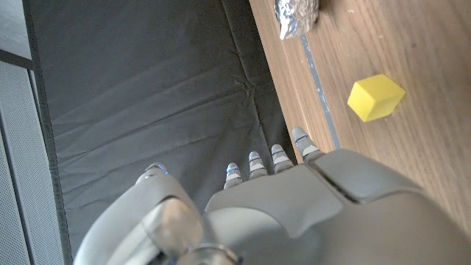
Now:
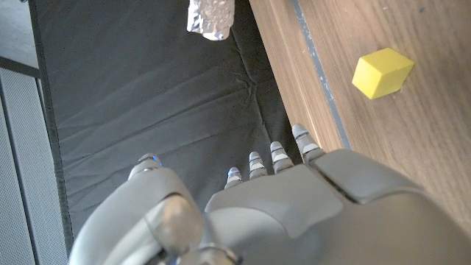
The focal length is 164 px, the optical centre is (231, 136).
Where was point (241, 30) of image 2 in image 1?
[239, 31]
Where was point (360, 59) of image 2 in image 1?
[356, 83]
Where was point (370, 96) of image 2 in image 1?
[364, 119]
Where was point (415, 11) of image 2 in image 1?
[408, 45]
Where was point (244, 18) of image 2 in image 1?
[244, 18]
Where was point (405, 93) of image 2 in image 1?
[396, 118]
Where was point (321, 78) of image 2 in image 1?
[318, 89]
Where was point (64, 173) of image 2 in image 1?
[59, 170]
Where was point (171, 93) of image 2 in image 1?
[169, 92]
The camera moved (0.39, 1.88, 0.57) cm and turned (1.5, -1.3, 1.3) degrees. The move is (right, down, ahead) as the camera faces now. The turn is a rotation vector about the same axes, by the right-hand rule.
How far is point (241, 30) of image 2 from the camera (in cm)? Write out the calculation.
Same point in image 1: (239, 31)
Lens distortion: small, but non-square pixels can throw off triangulation
Depth by eye ~ 55.4 cm
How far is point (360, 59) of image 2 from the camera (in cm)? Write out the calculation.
Same point in image 1: (356, 83)
Lens distortion: small, but non-square pixels can throw off triangulation
Depth by eye ~ 14.3 cm
